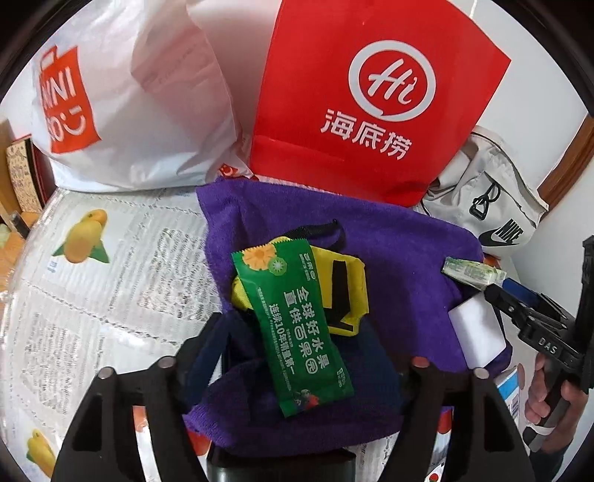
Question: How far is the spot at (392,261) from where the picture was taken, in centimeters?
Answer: 23.4 cm

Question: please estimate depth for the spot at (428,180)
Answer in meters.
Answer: 0.235 m

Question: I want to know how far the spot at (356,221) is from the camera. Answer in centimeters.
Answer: 22.7 cm

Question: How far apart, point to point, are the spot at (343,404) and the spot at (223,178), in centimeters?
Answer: 24.0 cm

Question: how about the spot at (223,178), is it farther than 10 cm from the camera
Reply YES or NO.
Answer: YES

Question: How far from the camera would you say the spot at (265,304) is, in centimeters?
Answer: 13.9 cm

